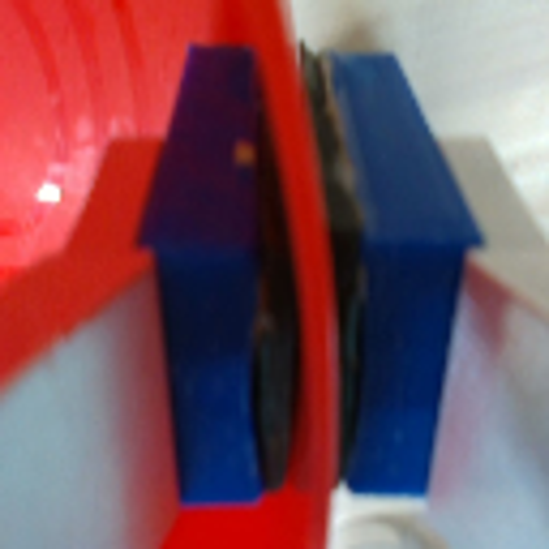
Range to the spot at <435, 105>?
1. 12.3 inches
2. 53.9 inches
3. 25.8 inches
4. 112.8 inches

1.

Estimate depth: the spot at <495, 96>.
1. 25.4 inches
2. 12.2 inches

2.

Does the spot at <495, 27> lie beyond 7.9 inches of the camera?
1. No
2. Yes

2.

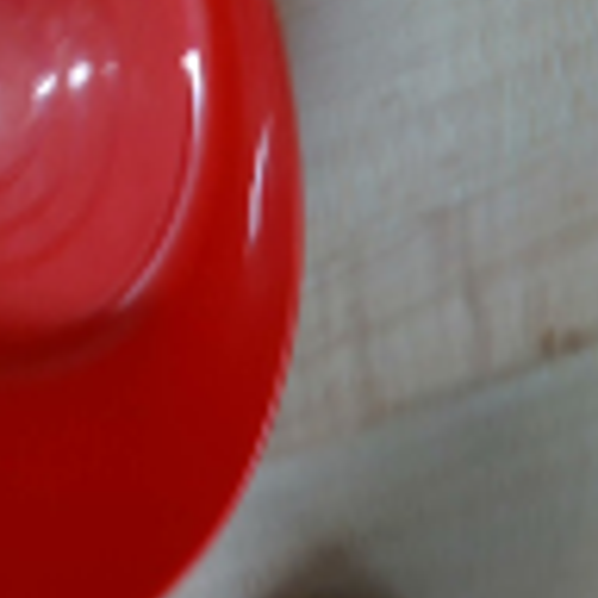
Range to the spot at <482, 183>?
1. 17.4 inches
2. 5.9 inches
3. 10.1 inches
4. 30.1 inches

2.

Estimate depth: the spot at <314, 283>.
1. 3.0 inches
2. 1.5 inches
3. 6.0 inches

3.

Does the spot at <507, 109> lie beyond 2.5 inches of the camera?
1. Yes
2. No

1.

